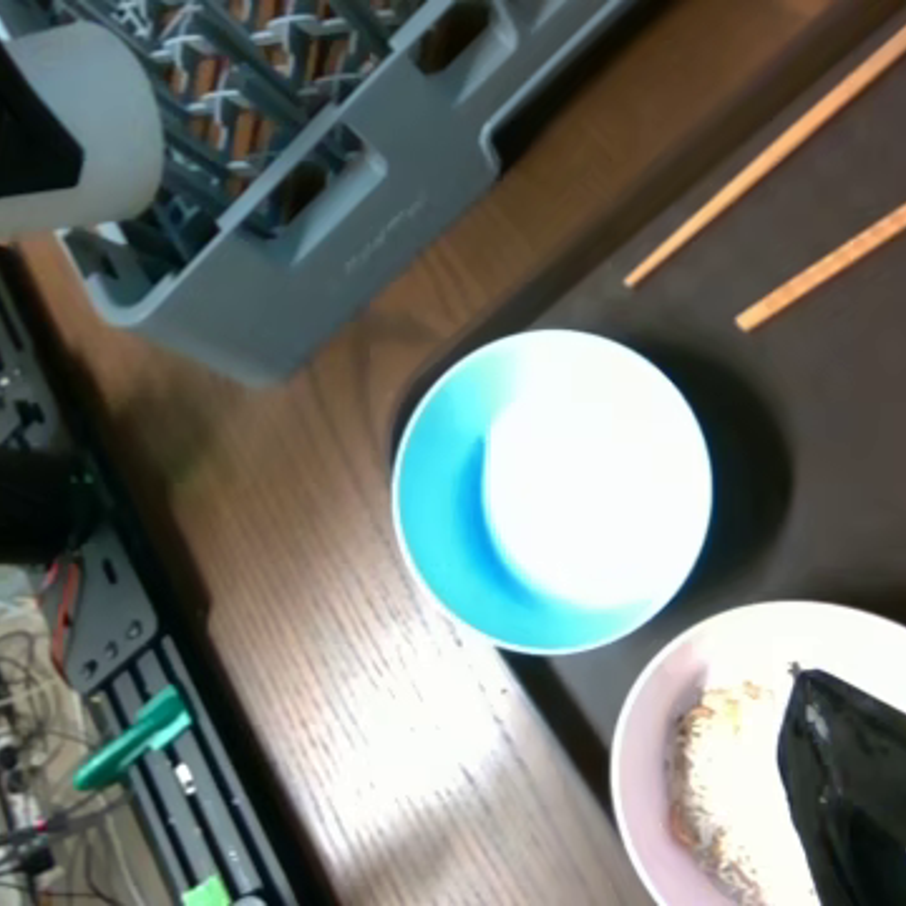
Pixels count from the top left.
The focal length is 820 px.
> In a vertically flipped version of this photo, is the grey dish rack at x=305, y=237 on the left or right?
Left
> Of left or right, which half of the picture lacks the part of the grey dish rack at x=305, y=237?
Right
